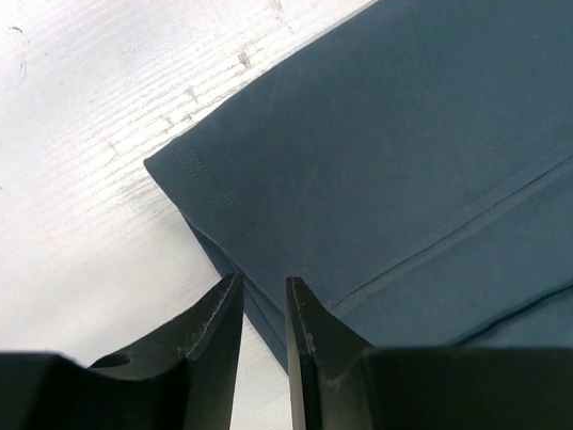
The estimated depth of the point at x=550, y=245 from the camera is 9.1 in.
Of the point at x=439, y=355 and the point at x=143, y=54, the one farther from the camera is the point at x=143, y=54.
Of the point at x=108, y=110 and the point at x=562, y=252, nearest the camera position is the point at x=108, y=110.
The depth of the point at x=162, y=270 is 8.4 in.
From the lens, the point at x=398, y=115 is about 8.3 in away.
